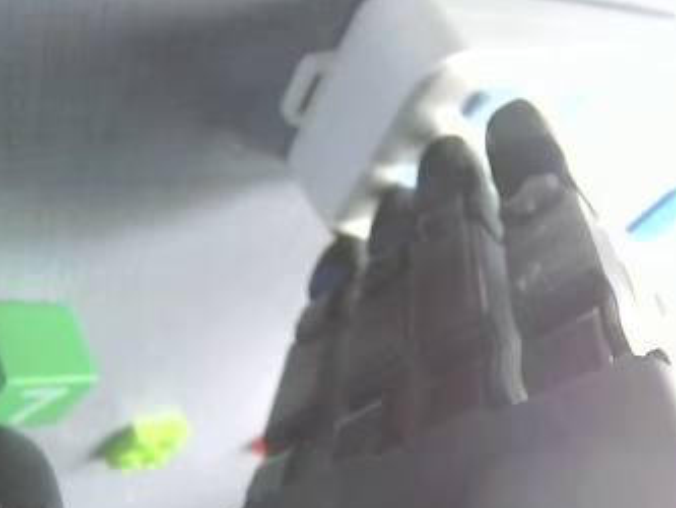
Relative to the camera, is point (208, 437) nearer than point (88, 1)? no
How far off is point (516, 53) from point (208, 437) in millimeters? About 340 mm.
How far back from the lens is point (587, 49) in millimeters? Depth: 227 mm.
